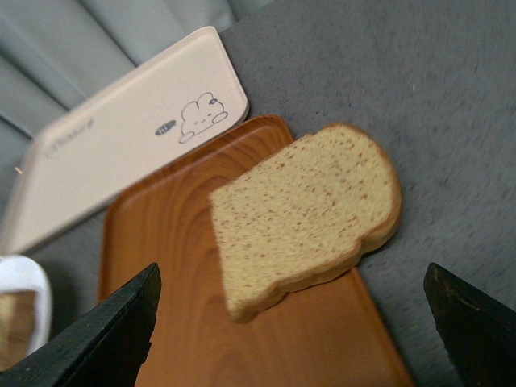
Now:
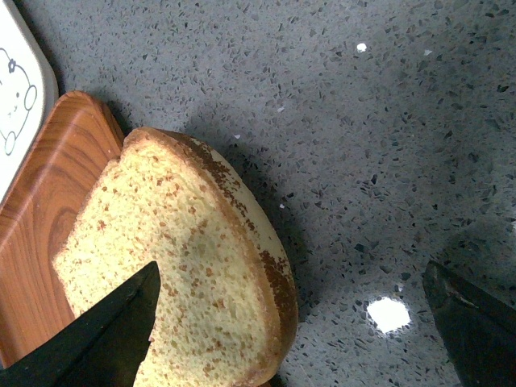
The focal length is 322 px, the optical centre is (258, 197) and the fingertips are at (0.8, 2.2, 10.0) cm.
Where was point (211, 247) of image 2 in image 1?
[367, 170]
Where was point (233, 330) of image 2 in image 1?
[369, 208]
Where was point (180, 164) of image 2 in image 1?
[359, 136]
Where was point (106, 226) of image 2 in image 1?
[286, 166]
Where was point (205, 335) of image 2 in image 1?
[347, 213]
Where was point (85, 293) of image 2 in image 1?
[238, 208]
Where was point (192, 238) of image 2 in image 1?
[355, 166]
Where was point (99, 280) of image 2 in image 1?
[259, 197]
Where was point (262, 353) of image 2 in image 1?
[385, 217]
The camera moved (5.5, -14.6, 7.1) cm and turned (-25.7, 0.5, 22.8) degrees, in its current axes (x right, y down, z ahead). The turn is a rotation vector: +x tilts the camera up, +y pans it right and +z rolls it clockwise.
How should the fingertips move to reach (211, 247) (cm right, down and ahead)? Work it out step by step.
In image 1: (367, 170)
Lens distortion: small
With the camera's turn undone = (367, 170) rotated by (25.7, -0.5, -22.8) degrees = (329, -39)
Parallax in y = -39 - 247 = -286 px
Pixels from centre = -39 - 197 = -236 px
Depth = (focal length * move down - pixels from centre * move ahead) / parallax = (322 * (-14.6) - (-236) * 7.1) / (-286) = (-4701.2 - (-1675.6)) / (-286) = -3025.6 / (-286) = 10.6 cm
Right of the camera = (x - centre x) * depth / focal length = (211 - 258) * 10.6 / 322 = -1.5 cm
Down from the camera = (y - centre y) * depth / focal length = (247 - 197) * 10.6 / 322 = 1.6 cm
From the fingertips = (right, down, depth) - fingertips = (-1.5, 1.6, 10.6) - (0.8, 2.2, 10.0) = (-2.3, -0.6, 0.6) cm
Between the fingers? maybe
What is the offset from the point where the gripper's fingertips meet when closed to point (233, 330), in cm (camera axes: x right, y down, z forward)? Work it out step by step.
In image 1: (369, 208)
Lens distortion: small
With the camera's turn undone = (369, 208) rotated by (25.7, -0.5, -22.8) degrees = (343, 8)
Parallax in y = 8 - 330 = -322 px
Pixels from centre = 8 - 197 = -189 px
Depth = (focal length * move down - pixels from centre * move ahead) / parallax = (322 * (-14.6) - (-189) * 7.1) / (-322) = (-4701.2 - (-1341.9)) / (-322) = -3359.3 / (-322) = 10.4 cm
Right of the camera = (x - centre x) * depth / focal length = (233 - 258) * 10.4 / 322 = -0.8 cm
Down from the camera = (y - centre y) * depth / focal length = (330 - 197) * 10.4 / 322 = 4.3 cm
From the fingertips = (right, down, depth) - fingertips = (-0.8, 4.3, 10.4) - (0.8, 2.2, 10.0) = (-1.6, 2.1, 0.4) cm
Between the fingers? no
